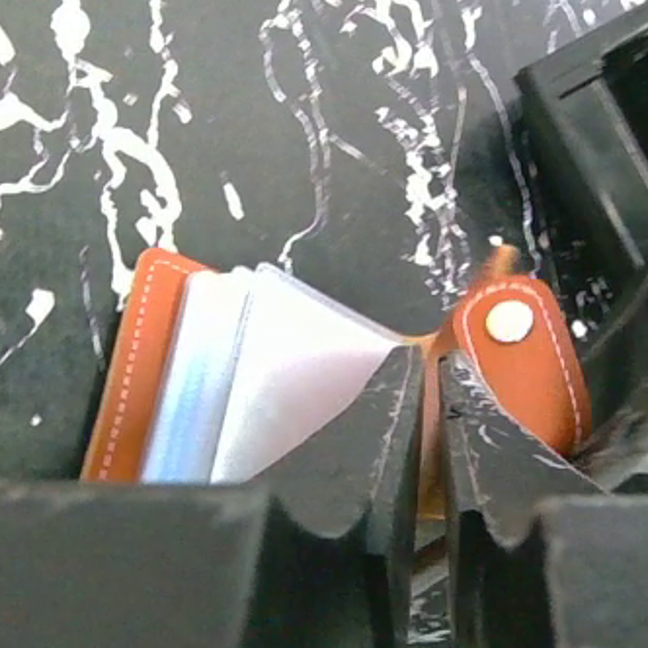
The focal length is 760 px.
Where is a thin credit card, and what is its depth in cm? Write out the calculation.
Position in the image: (194, 395)
Opposite edges: (167, 368), (232, 383)
Span in pixels = √((232 − 167)² + (383 − 368)²) = 67 px
True span ≈ 1.6 cm
Depth = focal length × true span ÷ span in pixels = 760 × 1.6 ÷ 67 = 18.1 cm
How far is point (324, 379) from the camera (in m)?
0.197
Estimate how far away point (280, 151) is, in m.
0.229
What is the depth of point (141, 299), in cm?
17.9
